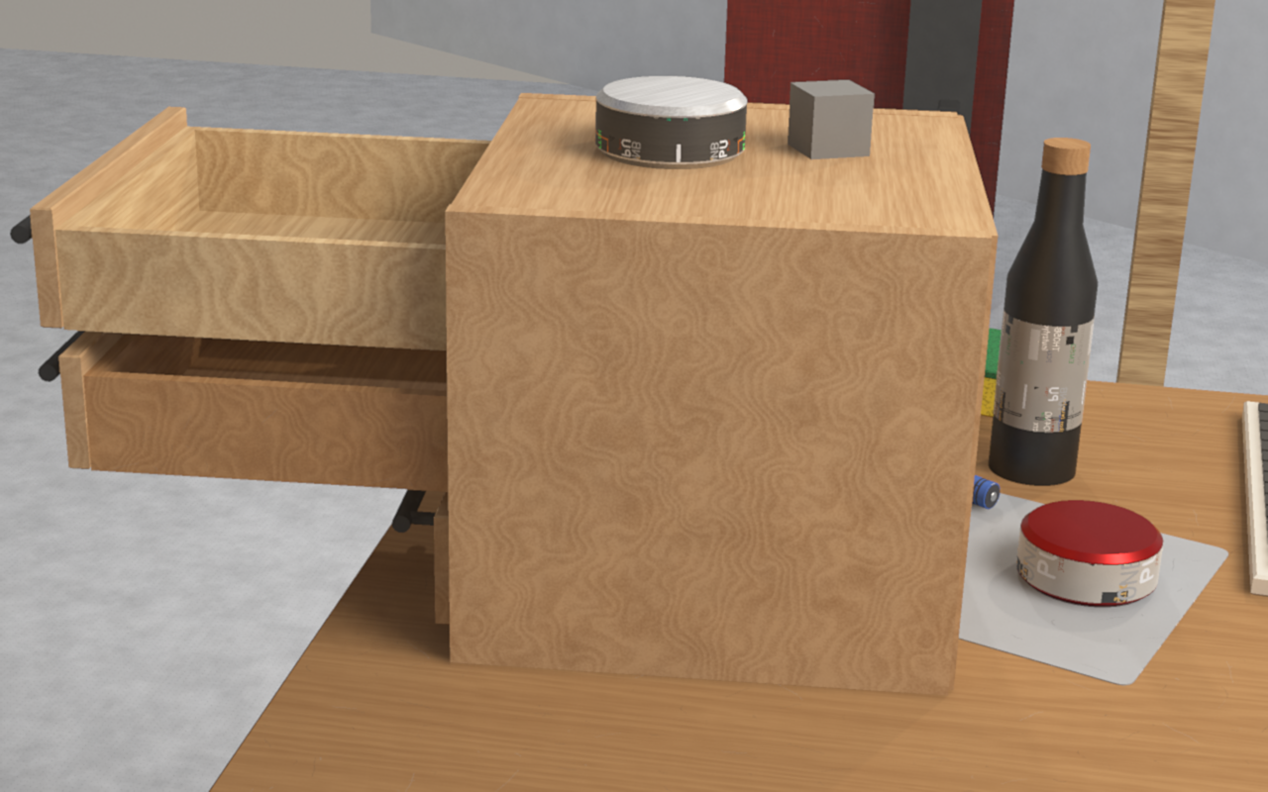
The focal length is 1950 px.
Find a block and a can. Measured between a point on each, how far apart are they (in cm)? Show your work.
Block: at (830, 119), depth ≈ 109.7 cm
Can: at (1089, 553), depth ≈ 115.1 cm
Difference in the image plane ≈ 29.4 cm
Depth difference = 115.1 - 109.7 = 5.4 cm
Total distance = √(difference in the image plane² + depth difference²) = √(29.4² + 5.4²) = 29.9 cm
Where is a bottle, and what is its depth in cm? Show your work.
Position in the image: (1046, 331)
Edges: (1029, 484), (1068, 138)
Size in pixels = √((1068 - 1029)² + (484 - 138)²) = 348 px
Real size ≈ 23.6 cm
Depth = focal length · real size / size in pixels = 1950 · 23.6 / 348 = 132.2 cm
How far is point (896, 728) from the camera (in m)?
1.031
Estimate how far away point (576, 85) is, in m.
5.896
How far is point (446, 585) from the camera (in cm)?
108.5
